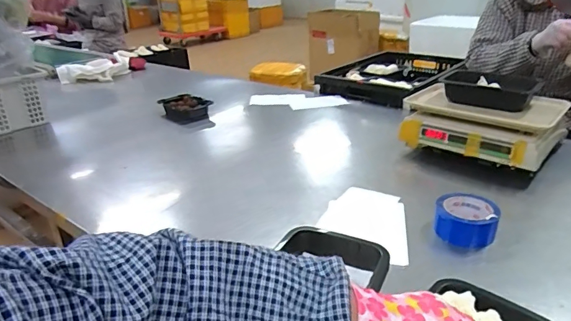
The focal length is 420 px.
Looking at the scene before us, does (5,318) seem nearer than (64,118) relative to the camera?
Yes

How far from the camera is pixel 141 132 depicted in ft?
4.281

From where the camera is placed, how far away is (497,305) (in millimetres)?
528

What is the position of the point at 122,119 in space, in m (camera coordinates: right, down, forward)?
(-0.526, -0.131, 1.363)

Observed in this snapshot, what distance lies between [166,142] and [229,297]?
38.96 inches

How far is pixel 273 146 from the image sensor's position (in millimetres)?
1179

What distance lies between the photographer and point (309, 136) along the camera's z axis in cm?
121.3

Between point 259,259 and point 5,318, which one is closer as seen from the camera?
point 5,318

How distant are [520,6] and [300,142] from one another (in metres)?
0.891

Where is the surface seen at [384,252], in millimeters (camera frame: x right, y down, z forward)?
(138, 128, 588)

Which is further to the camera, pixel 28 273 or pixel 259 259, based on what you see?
pixel 259 259

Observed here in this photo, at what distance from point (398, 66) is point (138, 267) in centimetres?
167.9

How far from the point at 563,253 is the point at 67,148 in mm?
1236

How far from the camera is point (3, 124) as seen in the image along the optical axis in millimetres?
1297

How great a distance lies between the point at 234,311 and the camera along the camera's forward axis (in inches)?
13.72

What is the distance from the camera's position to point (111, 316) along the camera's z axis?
28.5 centimetres

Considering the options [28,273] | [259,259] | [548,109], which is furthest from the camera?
[548,109]

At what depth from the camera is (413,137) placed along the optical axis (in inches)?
41.64

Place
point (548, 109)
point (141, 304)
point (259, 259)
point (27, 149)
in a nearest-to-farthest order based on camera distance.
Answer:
point (141, 304)
point (259, 259)
point (548, 109)
point (27, 149)

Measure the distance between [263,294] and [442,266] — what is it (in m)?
0.468

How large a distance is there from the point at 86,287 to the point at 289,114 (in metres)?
1.192

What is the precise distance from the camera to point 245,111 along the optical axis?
1426 millimetres

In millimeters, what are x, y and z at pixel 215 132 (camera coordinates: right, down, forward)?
(-213, -86, 1288)
